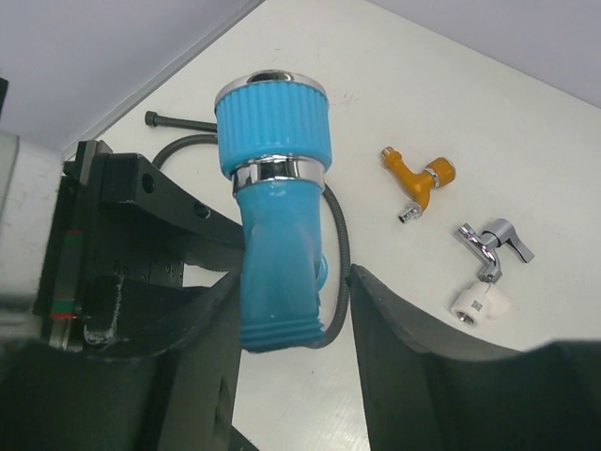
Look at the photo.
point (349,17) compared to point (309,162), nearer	point (309,162)
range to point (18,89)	51 cm
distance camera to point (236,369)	12 cm
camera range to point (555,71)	59 cm
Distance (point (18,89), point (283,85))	57 cm
